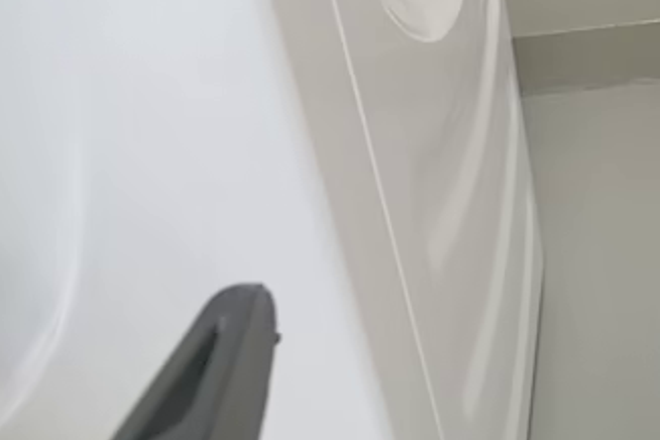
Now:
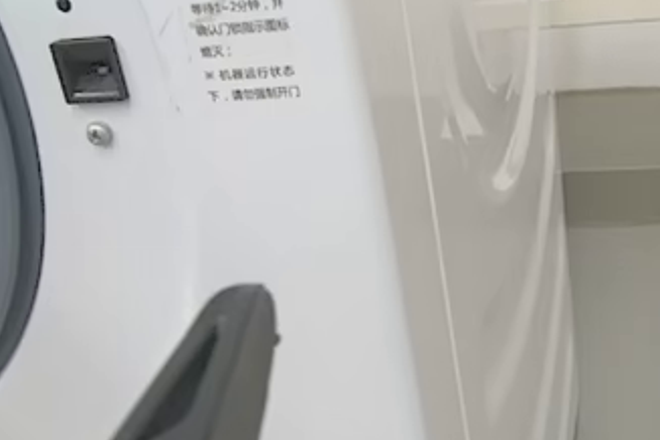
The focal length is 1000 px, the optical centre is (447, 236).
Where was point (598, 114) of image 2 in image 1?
out of view
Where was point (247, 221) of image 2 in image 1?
[125, 44]
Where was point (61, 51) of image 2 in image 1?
out of view
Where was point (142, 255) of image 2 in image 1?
[20, 99]
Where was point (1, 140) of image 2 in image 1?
out of view
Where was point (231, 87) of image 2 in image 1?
out of view
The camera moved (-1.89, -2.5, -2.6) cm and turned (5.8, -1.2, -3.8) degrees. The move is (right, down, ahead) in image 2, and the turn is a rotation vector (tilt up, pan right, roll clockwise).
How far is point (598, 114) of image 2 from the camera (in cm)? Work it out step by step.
In image 1: out of view, so can't triangulate
Estimated depth ≈ 120.1 cm
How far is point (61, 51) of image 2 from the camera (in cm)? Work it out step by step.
In image 1: out of view, so can't triangulate
Estimated depth ≈ 30.4 cm
